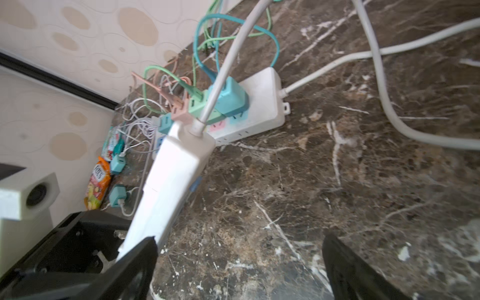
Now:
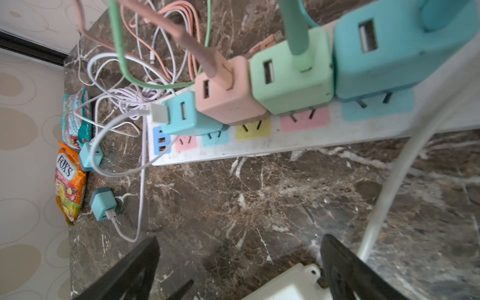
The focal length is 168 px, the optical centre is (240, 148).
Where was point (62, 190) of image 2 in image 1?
[91, 190]
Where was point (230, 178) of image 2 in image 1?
hidden
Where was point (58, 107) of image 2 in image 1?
[103, 136]
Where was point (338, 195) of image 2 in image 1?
[236, 165]
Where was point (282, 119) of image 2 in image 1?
[210, 126]
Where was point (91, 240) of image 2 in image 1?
hidden
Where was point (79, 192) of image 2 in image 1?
[102, 191]
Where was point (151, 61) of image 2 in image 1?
[166, 105]
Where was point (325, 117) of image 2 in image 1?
[224, 124]
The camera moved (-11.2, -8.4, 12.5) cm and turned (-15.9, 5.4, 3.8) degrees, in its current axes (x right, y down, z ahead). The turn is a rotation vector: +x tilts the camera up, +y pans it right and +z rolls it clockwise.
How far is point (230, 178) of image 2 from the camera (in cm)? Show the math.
Same point in image 1: hidden, so can't triangulate
Depth ≈ 19.2 cm
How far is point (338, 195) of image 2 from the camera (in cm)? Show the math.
Same point in image 1: (236, 165)
Lens distortion: small
Corrected for the turn = (236, 165) rotated by (15.9, -5.4, -3.8) degrees = (219, 119)
Parallax in x = 219 - 338 = -119 px
Pixels from centre = 219 - 240 = -21 px
Depth = (focal length · move right - pixels from centre · move ahead) / parallax = (168 · (-11.2) - (-21) · 12.5) / (-119) = (-1881.6 - (-262.5)) / (-119) = -1619.1 / (-119) = 13.6 cm
